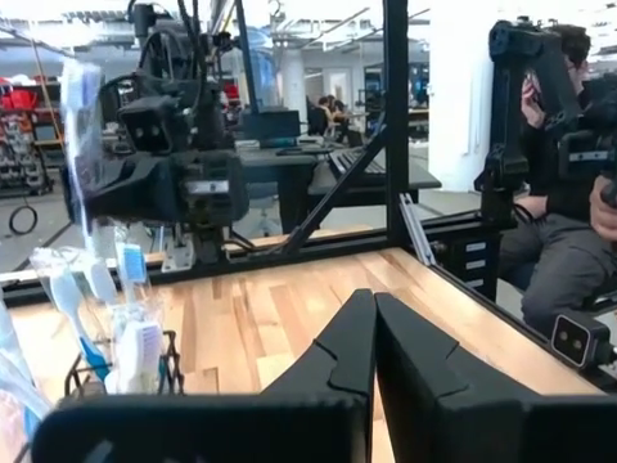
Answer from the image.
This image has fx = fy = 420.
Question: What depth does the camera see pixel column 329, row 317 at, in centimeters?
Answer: Roughly 56 cm.

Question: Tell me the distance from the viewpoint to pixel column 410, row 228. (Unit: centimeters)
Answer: It's about 75 cm away.

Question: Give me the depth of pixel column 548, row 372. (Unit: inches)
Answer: Depth: 17 in.

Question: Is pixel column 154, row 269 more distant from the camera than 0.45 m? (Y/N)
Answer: Y

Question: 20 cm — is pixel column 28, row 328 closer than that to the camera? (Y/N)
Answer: N

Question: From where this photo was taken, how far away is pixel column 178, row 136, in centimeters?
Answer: Looks like 41 cm.

